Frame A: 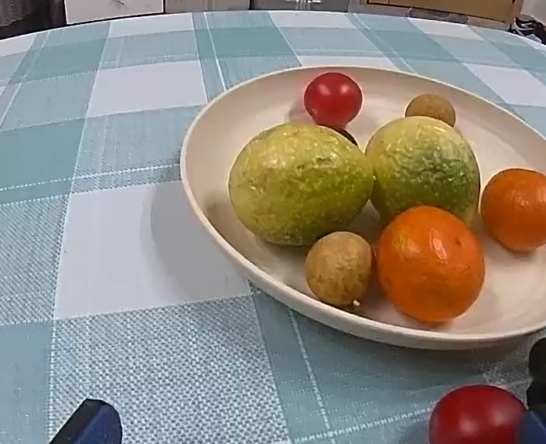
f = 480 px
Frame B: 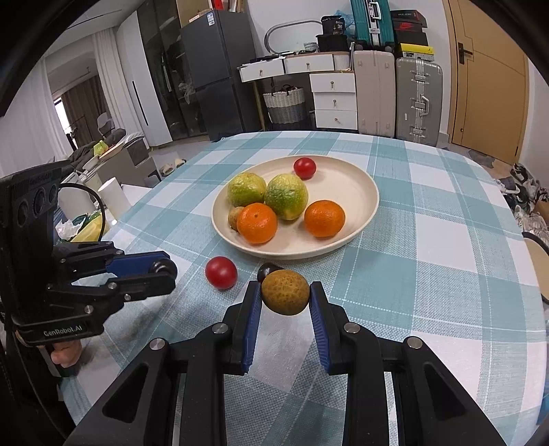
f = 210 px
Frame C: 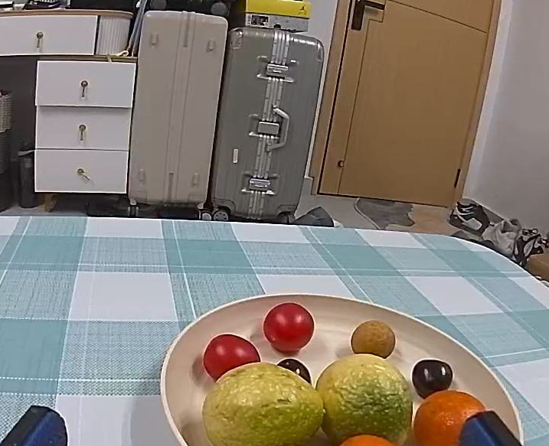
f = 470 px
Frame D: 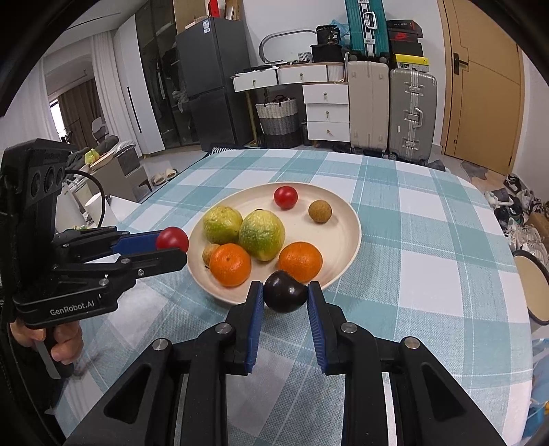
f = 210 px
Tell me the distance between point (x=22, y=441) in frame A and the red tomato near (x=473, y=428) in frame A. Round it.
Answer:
That's roughly 16 centimetres.
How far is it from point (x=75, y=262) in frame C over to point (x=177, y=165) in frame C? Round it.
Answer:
Around 142 centimetres.
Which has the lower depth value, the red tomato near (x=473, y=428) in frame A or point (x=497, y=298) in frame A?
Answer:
The red tomato near (x=473, y=428) in frame A is the nearer one.
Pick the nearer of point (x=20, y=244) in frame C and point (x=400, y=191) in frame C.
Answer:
Looks like point (x=20, y=244) in frame C.
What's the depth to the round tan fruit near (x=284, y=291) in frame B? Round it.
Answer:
Approximately 11 centimetres.
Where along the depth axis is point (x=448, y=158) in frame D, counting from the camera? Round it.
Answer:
Looks like 154 centimetres.
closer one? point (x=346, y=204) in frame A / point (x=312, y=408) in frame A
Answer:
Point (x=312, y=408) in frame A, it seems.
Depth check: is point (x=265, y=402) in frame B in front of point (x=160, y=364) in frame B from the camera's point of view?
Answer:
Nope
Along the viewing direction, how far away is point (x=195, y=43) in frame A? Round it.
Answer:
About 41 centimetres.
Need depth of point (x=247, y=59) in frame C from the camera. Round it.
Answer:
Roughly 170 centimetres from the viewpoint.
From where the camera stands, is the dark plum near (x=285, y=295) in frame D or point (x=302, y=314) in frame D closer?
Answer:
The dark plum near (x=285, y=295) in frame D.
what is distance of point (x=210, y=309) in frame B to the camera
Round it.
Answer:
Somewhere near 18 centimetres.
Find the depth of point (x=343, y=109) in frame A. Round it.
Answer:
Approximately 28 centimetres.
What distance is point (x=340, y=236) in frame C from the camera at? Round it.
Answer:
Looks like 59 centimetres.
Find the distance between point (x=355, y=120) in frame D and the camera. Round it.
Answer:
Around 146 centimetres.
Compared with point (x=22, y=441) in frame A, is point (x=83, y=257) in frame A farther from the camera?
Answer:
Yep
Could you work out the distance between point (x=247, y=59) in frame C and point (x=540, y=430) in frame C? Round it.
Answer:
Roughly 164 centimetres in a straight line.
